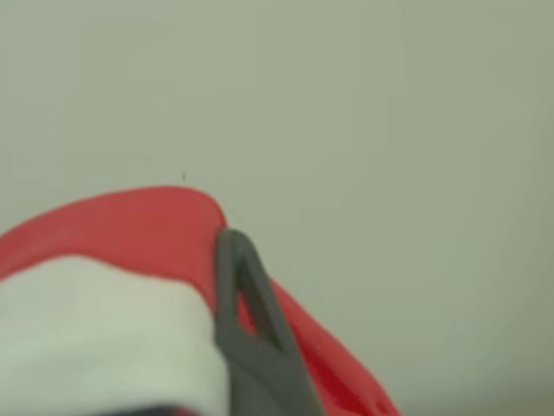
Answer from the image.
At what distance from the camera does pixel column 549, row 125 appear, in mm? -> Approx. 615 millimeters.
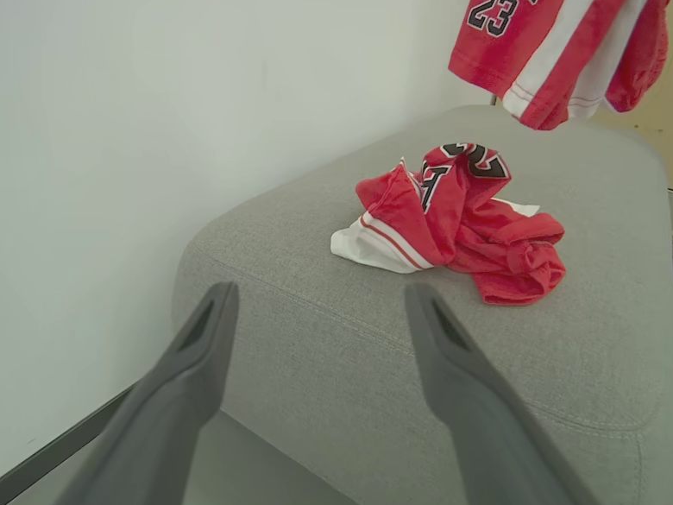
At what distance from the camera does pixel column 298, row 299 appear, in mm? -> Approx. 426 millimeters.
